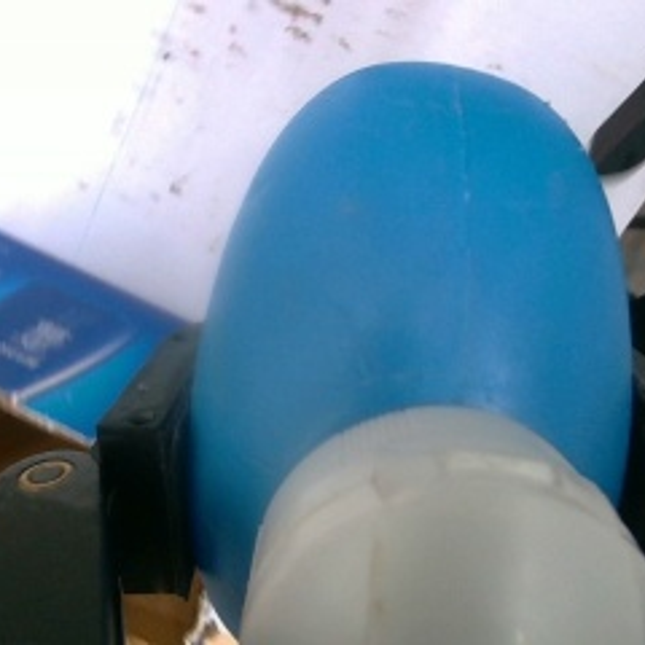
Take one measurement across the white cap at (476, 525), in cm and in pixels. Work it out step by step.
Real size ≈ 3.3 cm
Opposite edges: (264, 525), (622, 525)
Size in the image = 622 - 264 = 358 px
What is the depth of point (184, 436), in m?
0.079
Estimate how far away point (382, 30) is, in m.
0.333
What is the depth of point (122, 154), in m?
0.357
